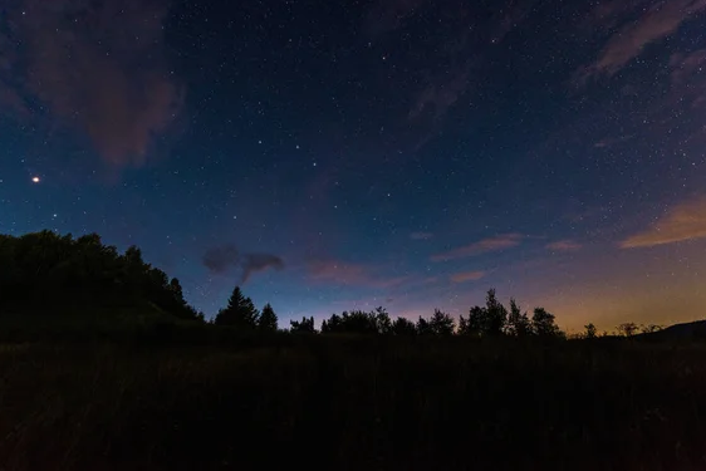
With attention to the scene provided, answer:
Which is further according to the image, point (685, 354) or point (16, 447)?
point (685, 354)

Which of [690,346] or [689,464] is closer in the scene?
[689,464]

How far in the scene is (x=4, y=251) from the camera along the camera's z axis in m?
49.9

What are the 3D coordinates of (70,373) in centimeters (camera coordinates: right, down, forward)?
(-403, 197, 564)

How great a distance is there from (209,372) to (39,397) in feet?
6.50

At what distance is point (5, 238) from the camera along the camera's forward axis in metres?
55.7

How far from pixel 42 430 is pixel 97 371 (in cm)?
262

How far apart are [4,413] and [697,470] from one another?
5672 mm

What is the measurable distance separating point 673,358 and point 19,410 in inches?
368

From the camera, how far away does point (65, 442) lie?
3052 mm

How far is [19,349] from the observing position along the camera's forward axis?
9319mm

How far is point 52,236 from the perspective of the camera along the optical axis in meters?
57.6

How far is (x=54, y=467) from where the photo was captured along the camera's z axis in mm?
2732

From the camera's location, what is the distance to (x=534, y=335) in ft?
34.6

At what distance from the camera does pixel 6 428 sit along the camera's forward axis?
3.27 meters

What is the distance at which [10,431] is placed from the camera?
3.23m

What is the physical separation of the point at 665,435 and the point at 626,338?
28.4 feet

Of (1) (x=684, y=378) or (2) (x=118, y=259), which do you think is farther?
(2) (x=118, y=259)

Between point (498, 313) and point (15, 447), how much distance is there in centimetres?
7518

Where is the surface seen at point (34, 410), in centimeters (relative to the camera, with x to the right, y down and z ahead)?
(-300, 164, 372)

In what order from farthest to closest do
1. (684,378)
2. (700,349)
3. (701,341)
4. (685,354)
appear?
(701,341)
(700,349)
(685,354)
(684,378)

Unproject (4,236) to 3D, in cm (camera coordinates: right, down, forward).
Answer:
(-4995, 12, 5617)

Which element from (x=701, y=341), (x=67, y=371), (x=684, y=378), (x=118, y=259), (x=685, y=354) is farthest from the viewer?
(x=118, y=259)
